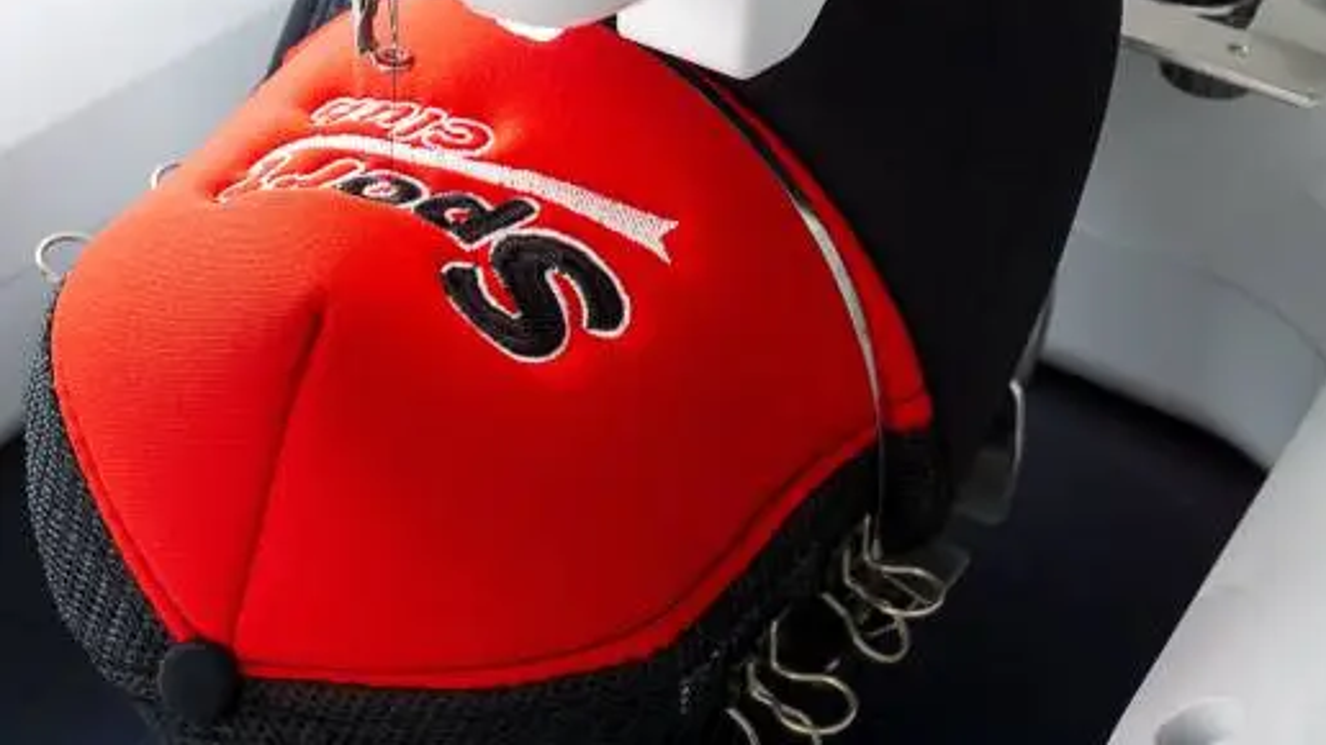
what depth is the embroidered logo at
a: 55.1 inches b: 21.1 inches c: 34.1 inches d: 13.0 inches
b
